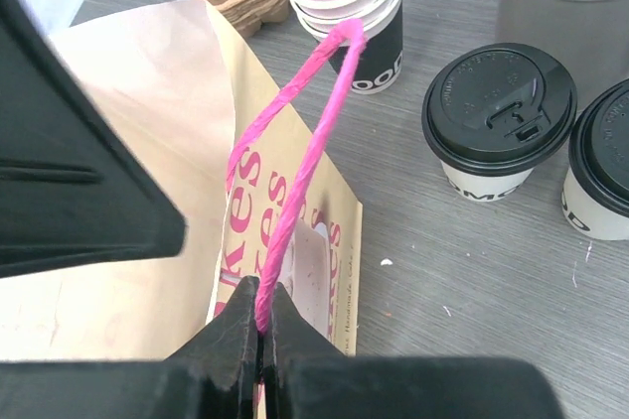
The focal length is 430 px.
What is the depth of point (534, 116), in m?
0.26
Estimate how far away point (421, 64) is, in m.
0.42
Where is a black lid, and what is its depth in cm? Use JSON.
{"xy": [500, 104], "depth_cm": 26.9}
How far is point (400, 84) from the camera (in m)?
0.42
